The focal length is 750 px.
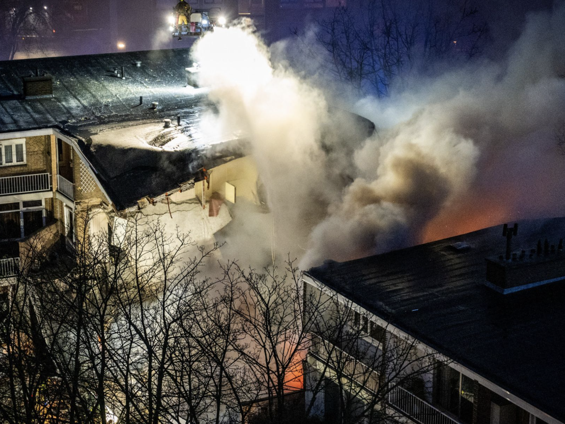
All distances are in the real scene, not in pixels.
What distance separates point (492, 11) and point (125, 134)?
20.1m

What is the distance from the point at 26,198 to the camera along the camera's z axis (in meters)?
26.0

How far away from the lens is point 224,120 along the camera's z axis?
26047 mm

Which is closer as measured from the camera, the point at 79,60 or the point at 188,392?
the point at 188,392

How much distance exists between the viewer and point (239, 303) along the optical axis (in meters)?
22.9

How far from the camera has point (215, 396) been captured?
562 inches

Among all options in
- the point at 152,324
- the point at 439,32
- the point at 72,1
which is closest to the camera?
the point at 152,324

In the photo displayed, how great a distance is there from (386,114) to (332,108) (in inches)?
413

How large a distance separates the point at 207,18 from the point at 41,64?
6.49 metres

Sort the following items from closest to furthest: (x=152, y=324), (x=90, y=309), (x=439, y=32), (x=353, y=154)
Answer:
(x=152, y=324) → (x=90, y=309) → (x=353, y=154) → (x=439, y=32)

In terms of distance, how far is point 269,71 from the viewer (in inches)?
1064

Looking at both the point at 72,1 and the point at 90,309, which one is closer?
the point at 90,309

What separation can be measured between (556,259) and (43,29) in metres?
45.8

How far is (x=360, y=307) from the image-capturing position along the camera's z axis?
1672cm

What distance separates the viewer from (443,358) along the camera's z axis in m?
14.8

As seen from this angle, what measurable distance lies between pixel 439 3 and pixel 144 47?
25.3 meters

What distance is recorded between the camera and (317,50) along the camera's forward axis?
141 ft

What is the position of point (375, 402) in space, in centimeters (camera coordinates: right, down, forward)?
(167, 342, 1345)

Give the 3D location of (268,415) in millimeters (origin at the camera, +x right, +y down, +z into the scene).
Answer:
(-324, 4654, 17135)

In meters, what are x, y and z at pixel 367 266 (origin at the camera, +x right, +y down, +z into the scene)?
(2.11, 1.36, 18.69)

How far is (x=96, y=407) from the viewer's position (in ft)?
48.1

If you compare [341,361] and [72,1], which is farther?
[72,1]

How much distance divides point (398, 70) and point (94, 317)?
29.0m
